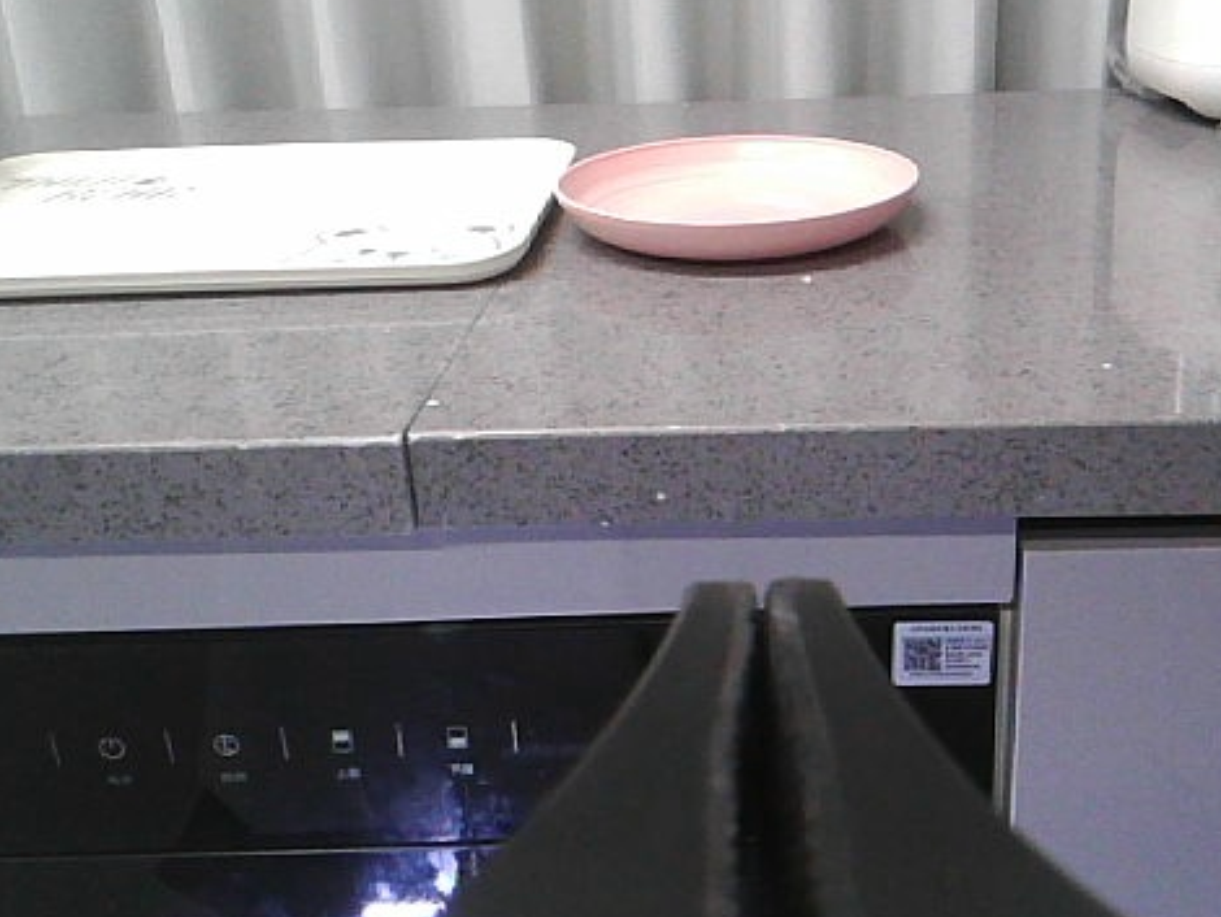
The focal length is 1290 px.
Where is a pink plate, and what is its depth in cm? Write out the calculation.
Position in the image: (707, 198)
Endpoints: (557, 197), (907, 197)
Span in the image = 907 - 557 = 350 px
Physical span: about 18.6 cm
Depth = focal length * physical span / span in the image = 1290 * 18.6 / 350 = 68.6 cm
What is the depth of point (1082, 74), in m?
1.081
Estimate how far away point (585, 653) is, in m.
0.514
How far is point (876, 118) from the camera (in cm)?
96.4
